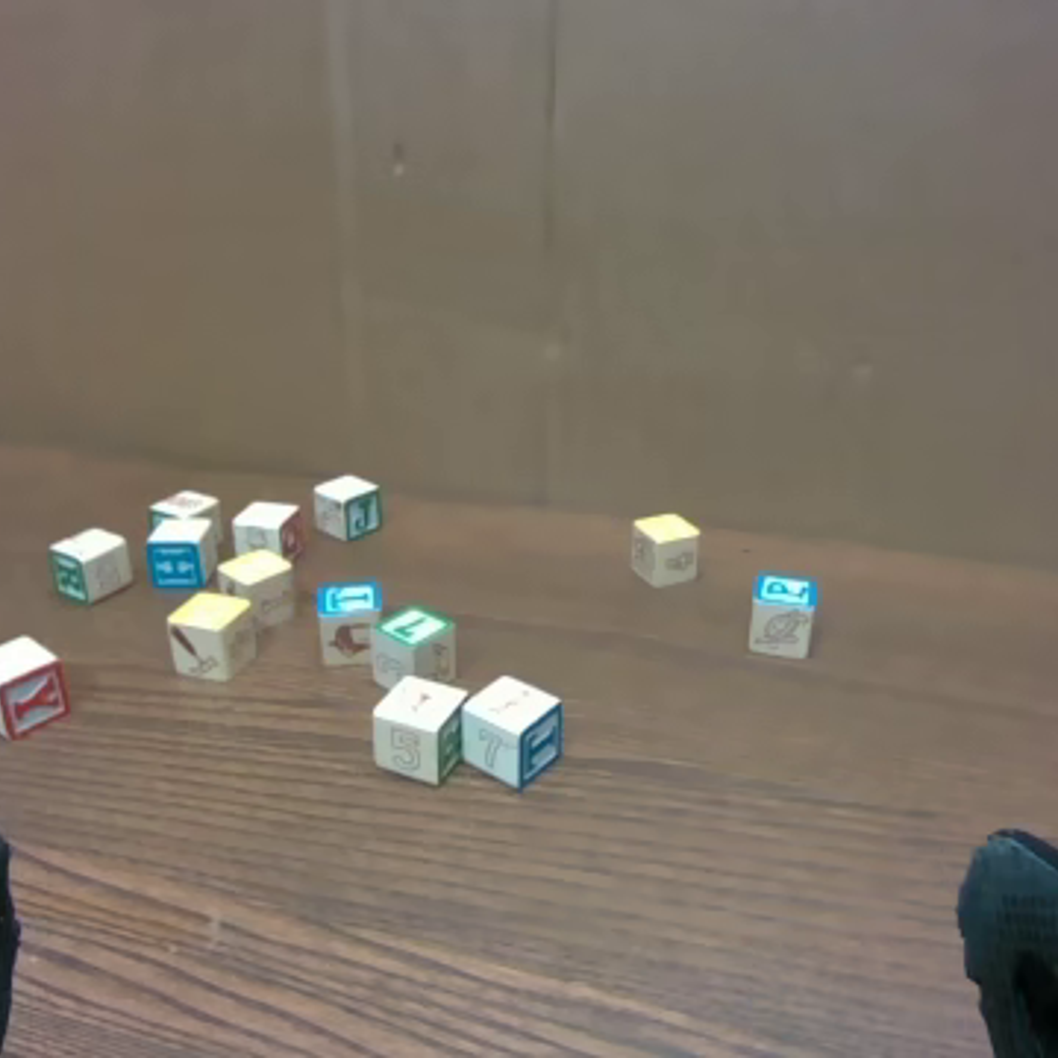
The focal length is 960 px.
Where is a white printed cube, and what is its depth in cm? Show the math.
Location: (415, 715)
Opposite edges: (413, 778), (422, 679)
Apparent size = sqrt((422 - 413)**2 + (778 - 679)**2) = 99 px
True size ~ 4.1 cm
Distance from the camera = focal length * true size / apparent size = 960 * 4.1 / 99 = 39.8 cm
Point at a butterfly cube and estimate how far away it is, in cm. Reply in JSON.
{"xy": [19, 677], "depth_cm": 41.6}
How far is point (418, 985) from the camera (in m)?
0.31
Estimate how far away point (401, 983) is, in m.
0.31
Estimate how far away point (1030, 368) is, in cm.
54.0
